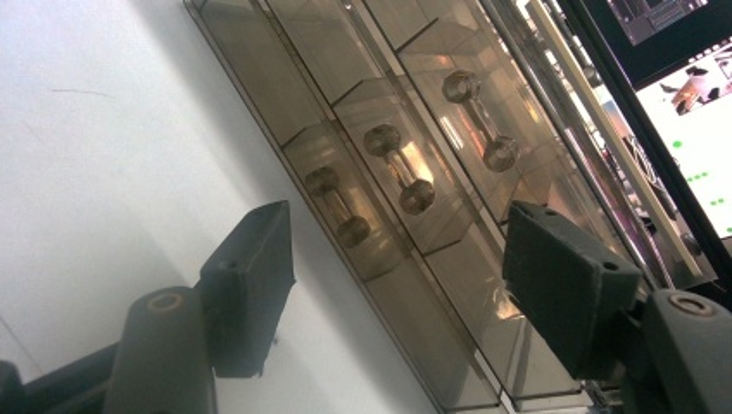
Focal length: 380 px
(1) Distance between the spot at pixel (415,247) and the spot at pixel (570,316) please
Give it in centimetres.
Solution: 8.1 cm.
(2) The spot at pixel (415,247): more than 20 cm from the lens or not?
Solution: No.
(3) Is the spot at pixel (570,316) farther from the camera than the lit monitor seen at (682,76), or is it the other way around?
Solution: The lit monitor seen at (682,76).
